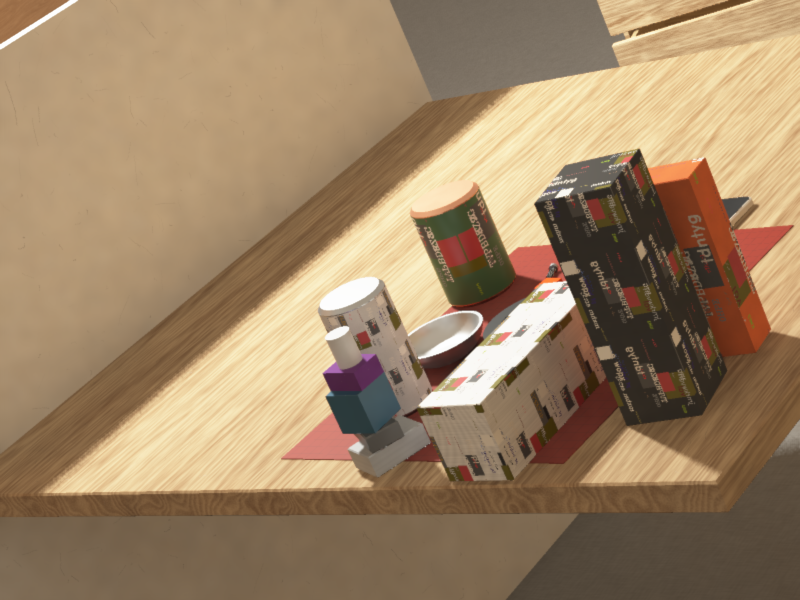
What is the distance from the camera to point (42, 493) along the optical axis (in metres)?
2.103

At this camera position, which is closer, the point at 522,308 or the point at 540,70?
the point at 522,308

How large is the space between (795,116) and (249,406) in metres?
0.653

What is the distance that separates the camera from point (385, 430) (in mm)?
1803

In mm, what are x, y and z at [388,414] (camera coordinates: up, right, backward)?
(-100, -10, -1813)

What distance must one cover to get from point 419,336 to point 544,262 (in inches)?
6.87

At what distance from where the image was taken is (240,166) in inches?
100.74

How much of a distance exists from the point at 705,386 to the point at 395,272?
0.645m

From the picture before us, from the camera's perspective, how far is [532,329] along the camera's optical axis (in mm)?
1769

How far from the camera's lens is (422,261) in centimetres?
226.5

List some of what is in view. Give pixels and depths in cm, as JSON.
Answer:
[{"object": "bowl", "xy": [446, 338], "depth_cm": 201.6}, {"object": "box", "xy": [514, 389], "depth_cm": 171.0}]

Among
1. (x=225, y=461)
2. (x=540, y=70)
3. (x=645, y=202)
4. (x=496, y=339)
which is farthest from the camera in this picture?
(x=540, y=70)

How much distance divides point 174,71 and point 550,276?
2.141 ft

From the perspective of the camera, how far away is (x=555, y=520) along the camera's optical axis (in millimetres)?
2972

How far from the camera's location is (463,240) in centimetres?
205.0

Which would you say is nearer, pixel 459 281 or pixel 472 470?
pixel 472 470

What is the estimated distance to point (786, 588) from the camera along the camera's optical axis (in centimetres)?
261.7

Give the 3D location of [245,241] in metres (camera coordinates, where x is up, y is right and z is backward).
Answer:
(0.072, -0.190, -2.556)
